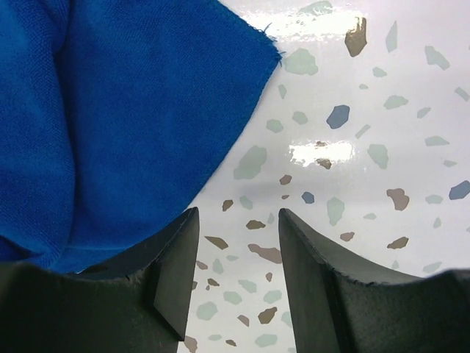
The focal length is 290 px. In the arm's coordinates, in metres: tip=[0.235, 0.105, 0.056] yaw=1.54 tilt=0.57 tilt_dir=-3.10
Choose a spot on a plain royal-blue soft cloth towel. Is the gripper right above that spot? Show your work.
Plain royal-blue soft cloth towel: at (129, 95)
Spot straight below the gripper: (242, 185)
Offset right in the picture ≈ -0.070 m
Offset up in the picture ≈ 0.059 m
Picture right, in the arm's axes = (cos(yaw), sin(yaw)) = (cos(1.54), sin(1.54)) = (0.031, 1.000)
Picture up, in the arm's axes = (-sin(yaw), cos(yaw)) = (-1.000, 0.031)
Move = offset right × picture right + offset up × picture up = -0.070 × (0.031, 1.000) + 0.059 × (-1.000, 0.031) = (-0.061, -0.068) m
New position = tip + move = (0.235, 0.105) + (-0.061, -0.068) = (0.174, 0.037) m
Length of the move = √((-0.061)² + (-0.068)²) = 0.091 m
Lined up (within 0.02 m)? 0.091 ≥ 0.02, so no
